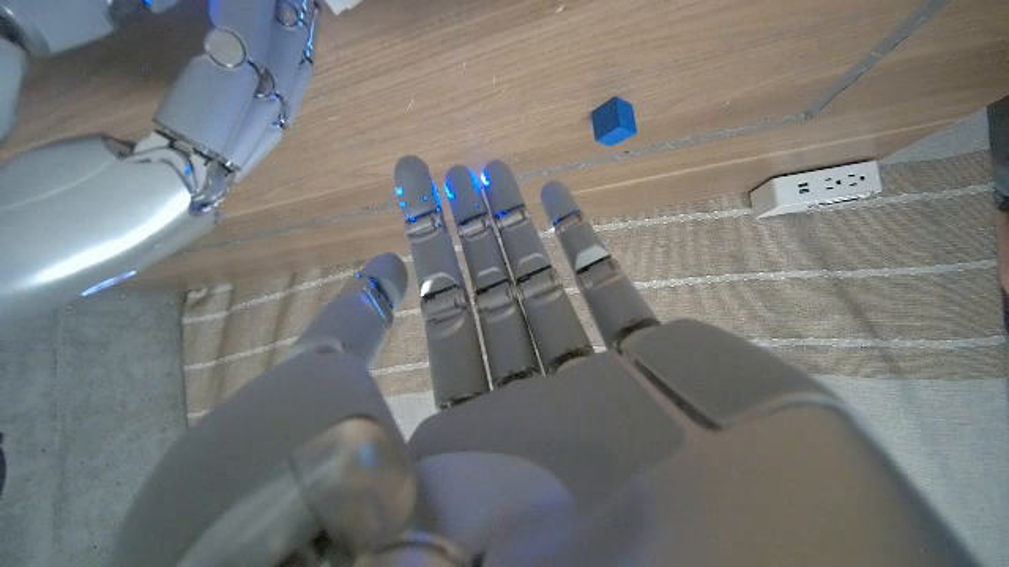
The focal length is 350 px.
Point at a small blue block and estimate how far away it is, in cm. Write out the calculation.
Position in the image: (614, 120)
Edge pixels: (592, 124), (634, 117)
Size in the image = sqrt((634 - 592)**2 + (124 - 117)**2) = 43 px
Actual size ~ 3.4 cm
Distance = focal length * actual size / size in the image = 350 * 3.4 / 43 = 27.7 cm
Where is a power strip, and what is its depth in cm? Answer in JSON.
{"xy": [812, 186], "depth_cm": 51.7}
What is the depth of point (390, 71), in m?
0.23
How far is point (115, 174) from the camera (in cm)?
12.3
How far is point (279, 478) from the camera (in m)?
0.05
